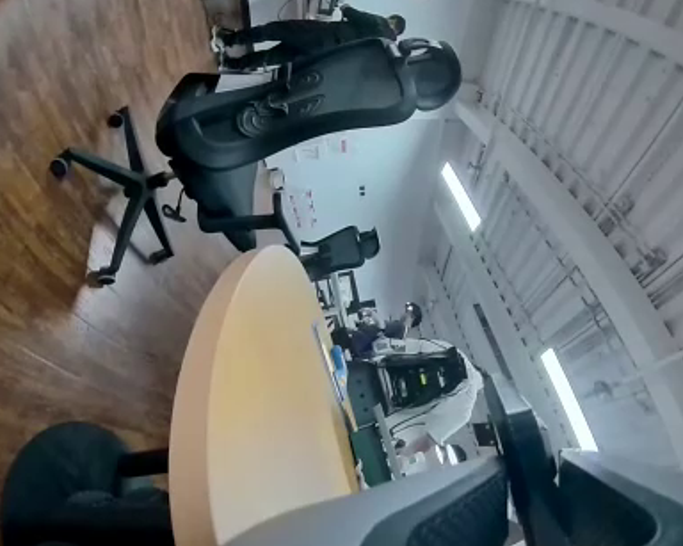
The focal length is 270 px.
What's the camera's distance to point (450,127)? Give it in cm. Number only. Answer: 371.4
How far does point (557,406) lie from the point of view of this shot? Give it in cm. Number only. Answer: 224.0
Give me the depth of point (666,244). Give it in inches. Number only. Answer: 40.0
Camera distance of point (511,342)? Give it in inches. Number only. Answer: 120.2
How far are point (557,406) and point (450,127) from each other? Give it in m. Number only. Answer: 4.262
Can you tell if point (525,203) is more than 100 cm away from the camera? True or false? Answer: true
